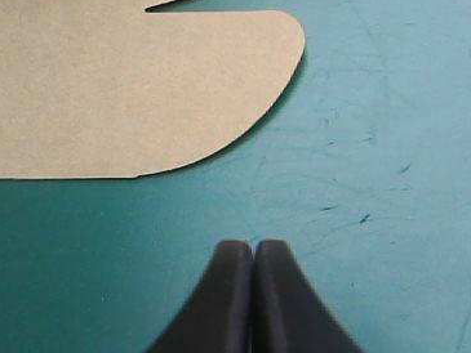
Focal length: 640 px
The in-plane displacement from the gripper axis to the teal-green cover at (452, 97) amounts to 10.5 centimetres right and 3.3 centimetres down.
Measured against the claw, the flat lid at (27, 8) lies left.
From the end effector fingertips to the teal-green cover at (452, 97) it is 23.6 centimetres.
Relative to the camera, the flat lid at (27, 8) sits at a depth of 38.3 centimetres.
